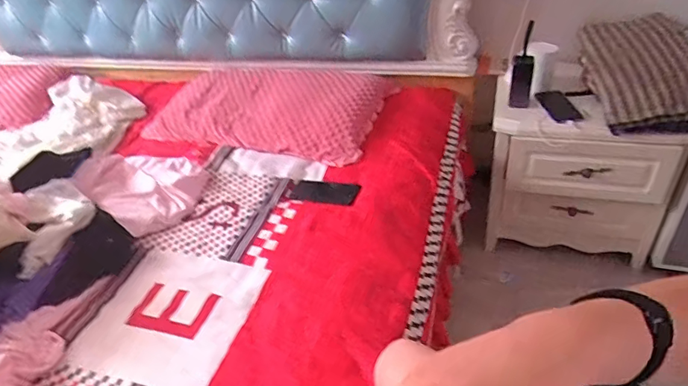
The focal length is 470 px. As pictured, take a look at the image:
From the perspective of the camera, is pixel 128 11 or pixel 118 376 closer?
pixel 118 376

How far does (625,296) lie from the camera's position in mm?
336

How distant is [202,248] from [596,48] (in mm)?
1093

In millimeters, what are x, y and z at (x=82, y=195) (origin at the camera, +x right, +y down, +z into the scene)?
(-628, 5, 1135)

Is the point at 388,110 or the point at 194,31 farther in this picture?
the point at 194,31

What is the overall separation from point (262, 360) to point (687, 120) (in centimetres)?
103.3

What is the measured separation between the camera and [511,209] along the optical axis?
1386 millimetres

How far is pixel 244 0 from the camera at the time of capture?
4.955 ft

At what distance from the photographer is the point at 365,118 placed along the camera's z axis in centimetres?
130.6

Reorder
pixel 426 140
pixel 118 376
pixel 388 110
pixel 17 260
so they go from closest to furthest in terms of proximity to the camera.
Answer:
pixel 118 376 → pixel 17 260 → pixel 426 140 → pixel 388 110

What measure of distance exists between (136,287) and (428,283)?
60.5cm

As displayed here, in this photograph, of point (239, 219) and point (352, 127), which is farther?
point (352, 127)

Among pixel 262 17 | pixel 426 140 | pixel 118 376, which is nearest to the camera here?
pixel 118 376

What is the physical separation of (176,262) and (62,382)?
30.3 centimetres

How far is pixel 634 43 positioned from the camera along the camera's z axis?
3.559 feet

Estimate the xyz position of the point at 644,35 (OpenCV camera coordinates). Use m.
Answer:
(0.691, -0.362, 1.084)

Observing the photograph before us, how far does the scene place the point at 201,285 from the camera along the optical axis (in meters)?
0.955

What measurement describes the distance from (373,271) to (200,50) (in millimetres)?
1114

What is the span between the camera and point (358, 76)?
57.93 inches

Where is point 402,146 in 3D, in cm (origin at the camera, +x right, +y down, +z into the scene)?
(15.1, -12.2, 122.9)

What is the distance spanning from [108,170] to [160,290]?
448 mm

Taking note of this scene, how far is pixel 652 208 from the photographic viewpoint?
124.4 cm

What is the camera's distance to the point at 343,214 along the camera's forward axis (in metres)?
1.079
